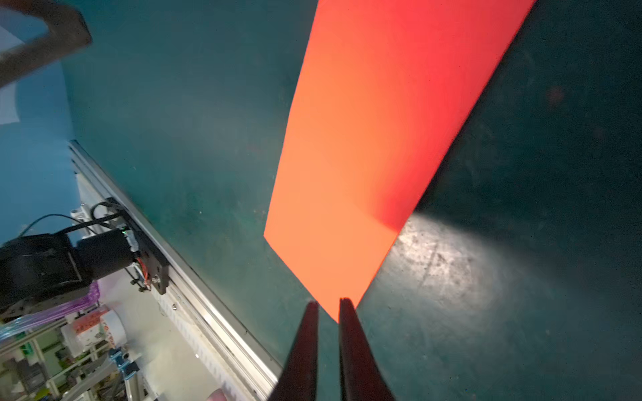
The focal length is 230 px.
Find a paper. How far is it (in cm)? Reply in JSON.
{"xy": [400, 63], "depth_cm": 11.2}
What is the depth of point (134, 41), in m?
0.25
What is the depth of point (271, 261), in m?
0.20
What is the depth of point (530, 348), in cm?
11.1
